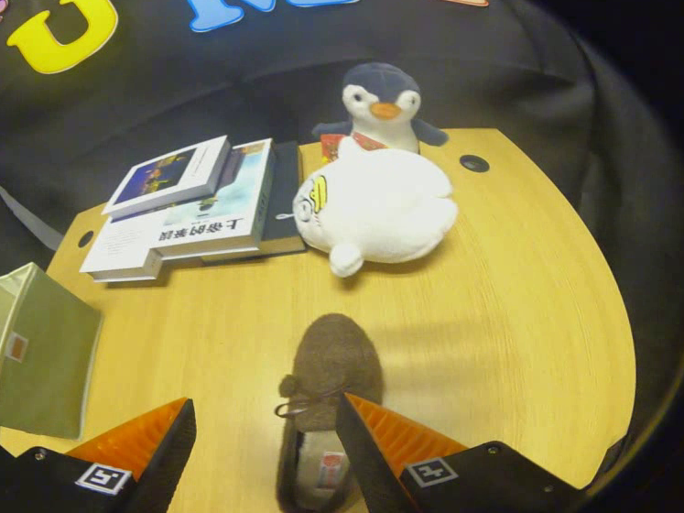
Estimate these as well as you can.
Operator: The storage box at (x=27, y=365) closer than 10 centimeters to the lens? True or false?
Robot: False
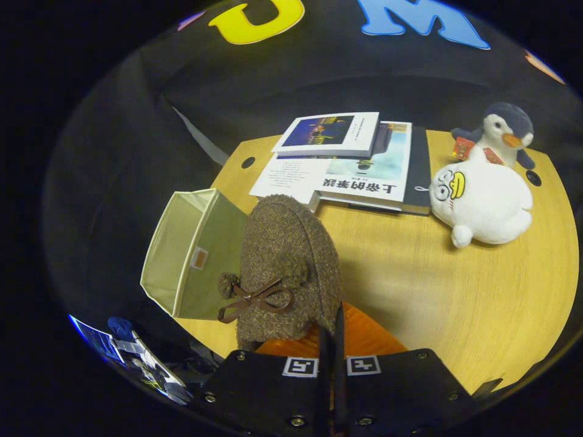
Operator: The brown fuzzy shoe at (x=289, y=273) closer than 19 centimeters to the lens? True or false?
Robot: True
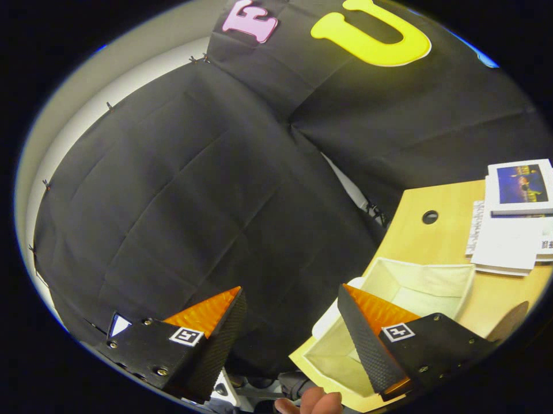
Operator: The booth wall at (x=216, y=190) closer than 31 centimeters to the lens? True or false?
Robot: False
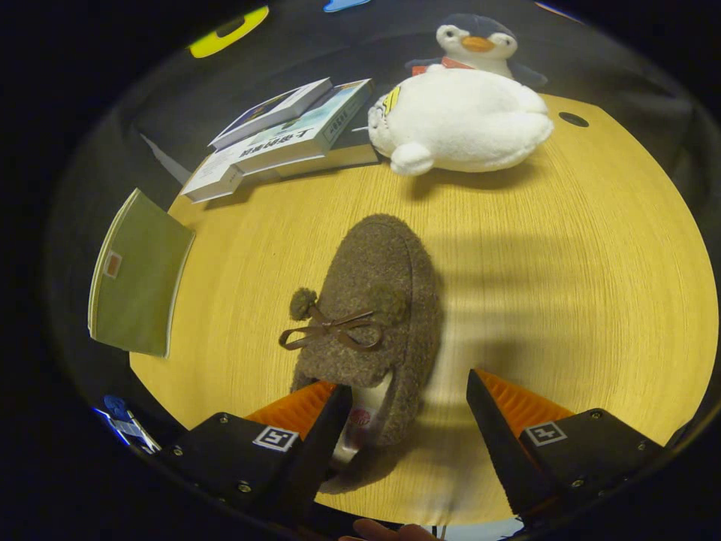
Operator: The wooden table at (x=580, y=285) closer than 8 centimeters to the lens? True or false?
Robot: False
